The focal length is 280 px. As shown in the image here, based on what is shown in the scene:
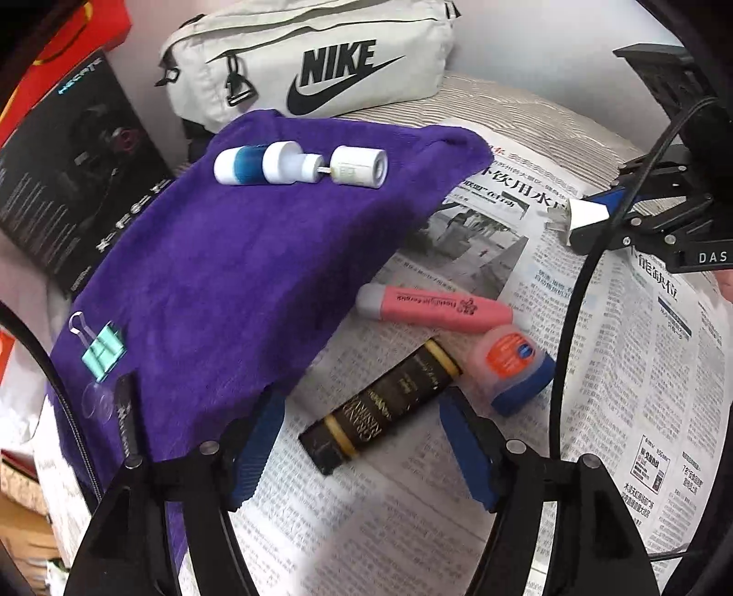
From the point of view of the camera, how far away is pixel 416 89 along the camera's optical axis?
0.847 feet

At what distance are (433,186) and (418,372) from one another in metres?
0.11

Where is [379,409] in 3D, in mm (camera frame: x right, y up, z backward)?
(7, -38, -114)

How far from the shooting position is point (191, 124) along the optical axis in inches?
10.82

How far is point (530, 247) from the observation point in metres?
0.15

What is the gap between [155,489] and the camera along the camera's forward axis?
54 mm

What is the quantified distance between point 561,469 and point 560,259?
0.427ft

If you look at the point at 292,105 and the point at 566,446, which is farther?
the point at 292,105

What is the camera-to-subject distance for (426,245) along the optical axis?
162 mm

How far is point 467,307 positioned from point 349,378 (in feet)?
0.21

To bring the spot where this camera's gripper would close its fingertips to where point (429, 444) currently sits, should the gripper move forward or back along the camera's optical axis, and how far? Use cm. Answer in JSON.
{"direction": "back", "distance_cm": 1.8}

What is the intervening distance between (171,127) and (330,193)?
32.5cm

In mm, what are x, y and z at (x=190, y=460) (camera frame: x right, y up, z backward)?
(-52, -43, -66)

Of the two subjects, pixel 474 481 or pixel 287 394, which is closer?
pixel 474 481

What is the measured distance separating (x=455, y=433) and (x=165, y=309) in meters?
0.20

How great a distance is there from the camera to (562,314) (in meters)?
0.12

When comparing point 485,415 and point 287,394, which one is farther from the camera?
point 287,394

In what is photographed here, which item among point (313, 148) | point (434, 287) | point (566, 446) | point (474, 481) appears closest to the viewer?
point (474, 481)

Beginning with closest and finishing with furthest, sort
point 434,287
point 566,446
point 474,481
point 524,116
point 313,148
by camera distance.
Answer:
1. point 474,481
2. point 566,446
3. point 434,287
4. point 313,148
5. point 524,116

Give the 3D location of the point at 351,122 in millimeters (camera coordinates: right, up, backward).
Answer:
(-9, 155, -183)

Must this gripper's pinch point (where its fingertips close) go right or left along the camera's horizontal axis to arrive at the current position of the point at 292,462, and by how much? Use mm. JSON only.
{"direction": "left", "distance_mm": 33}

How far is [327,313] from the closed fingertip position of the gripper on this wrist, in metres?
0.04

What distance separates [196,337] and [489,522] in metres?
0.18

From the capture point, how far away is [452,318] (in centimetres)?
12.7

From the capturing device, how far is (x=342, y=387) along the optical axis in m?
0.13

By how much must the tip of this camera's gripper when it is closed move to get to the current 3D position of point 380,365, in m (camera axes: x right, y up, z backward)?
(0.009, 0.012, -0.003)

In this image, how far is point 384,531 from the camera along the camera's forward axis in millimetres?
96
